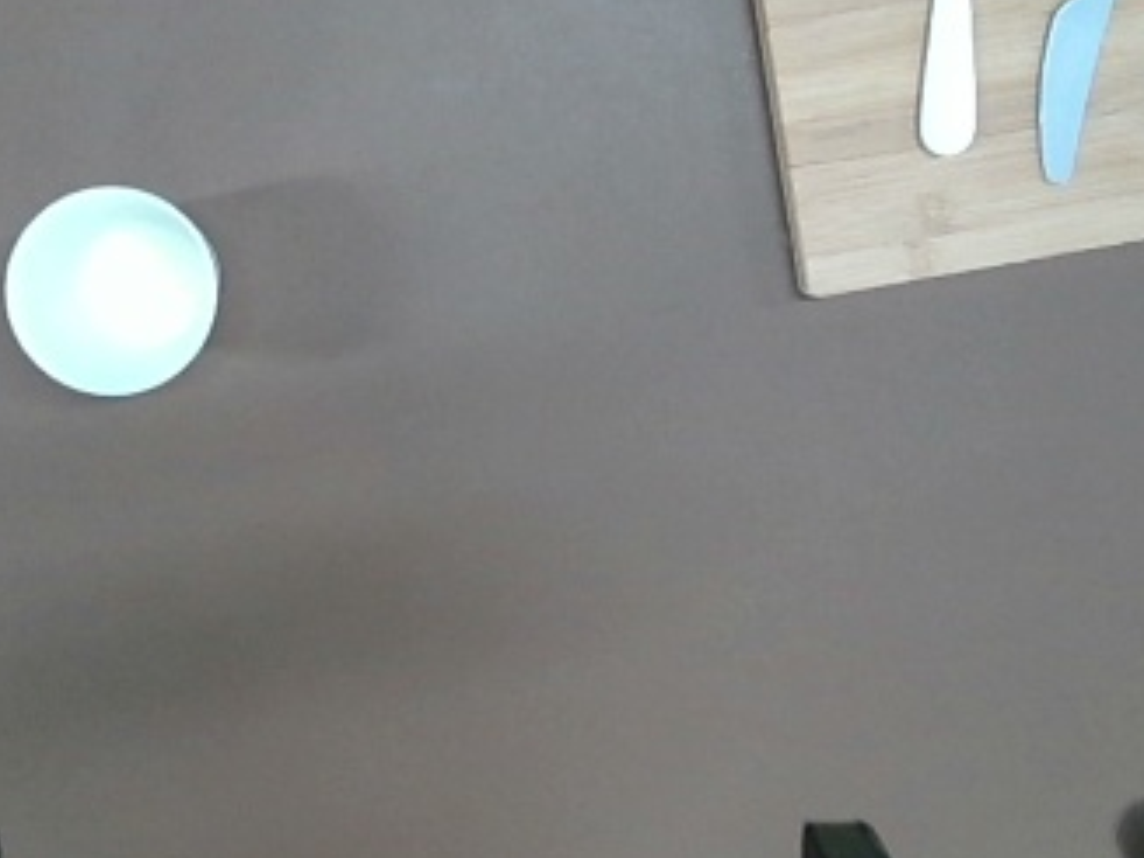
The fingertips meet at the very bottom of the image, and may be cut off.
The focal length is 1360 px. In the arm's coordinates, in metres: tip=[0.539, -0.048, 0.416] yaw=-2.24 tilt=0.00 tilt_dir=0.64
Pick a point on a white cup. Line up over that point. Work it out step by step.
White cup: at (113, 274)
Spot straight below the gripper: (461, 380)
Gap right in the picture ≈ -0.131 m
Gap up in the picture ≈ 0.049 m
Picture right, in the arm's axes = (cos(yaw), sin(yaw)) = (cos(-2.24), sin(-2.24)) = (-0.620, -0.784)
Picture up, in the arm's axes = (-sin(yaw), cos(yaw)) = (0.784, -0.620)
Move = gap right × picture right + gap up × picture up = -0.131 × (-0.620, -0.784) + 0.049 × (0.784, -0.620) = (0.120, 0.072) m
Target = tip + move = (0.539, -0.048) + (0.120, 0.072) = (0.659, 0.024) m
Length of the move = √(0.120² + 0.072²) = 0.140 m
Lined up already (within 0.02 m)? 0.140 ≥ 0.02, so no
